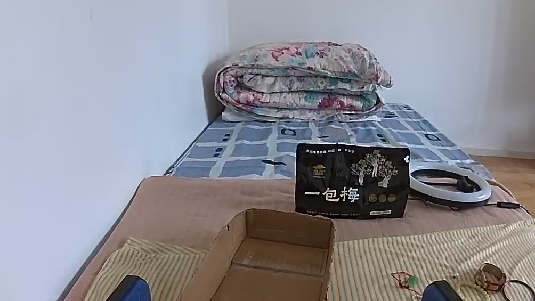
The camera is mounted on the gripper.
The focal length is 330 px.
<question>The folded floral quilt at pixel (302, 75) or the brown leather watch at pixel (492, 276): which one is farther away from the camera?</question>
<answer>The folded floral quilt is deeper.</answer>
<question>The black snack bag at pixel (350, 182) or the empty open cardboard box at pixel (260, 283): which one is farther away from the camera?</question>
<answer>The black snack bag is deeper.</answer>
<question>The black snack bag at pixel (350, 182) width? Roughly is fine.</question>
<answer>About 15 centimeters across.</answer>
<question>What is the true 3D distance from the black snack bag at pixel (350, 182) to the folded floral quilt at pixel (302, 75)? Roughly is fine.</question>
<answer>~79 centimeters</answer>
